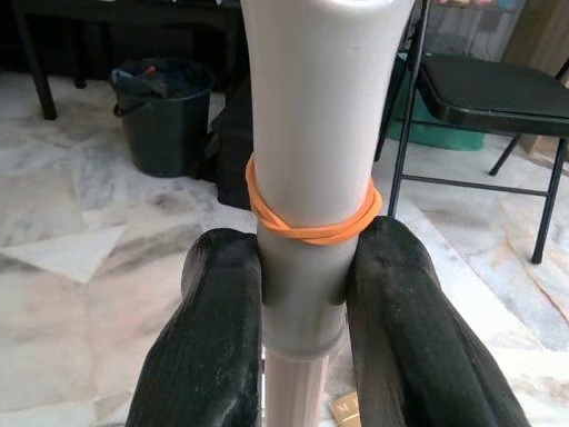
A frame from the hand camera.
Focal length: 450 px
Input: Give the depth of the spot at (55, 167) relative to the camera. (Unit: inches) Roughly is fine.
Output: 51
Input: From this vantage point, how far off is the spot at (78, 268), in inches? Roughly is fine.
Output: 40
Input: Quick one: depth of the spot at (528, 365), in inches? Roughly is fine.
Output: 37
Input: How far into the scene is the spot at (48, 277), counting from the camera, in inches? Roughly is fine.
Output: 39
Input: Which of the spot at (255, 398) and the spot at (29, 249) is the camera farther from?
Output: spot at (29, 249)
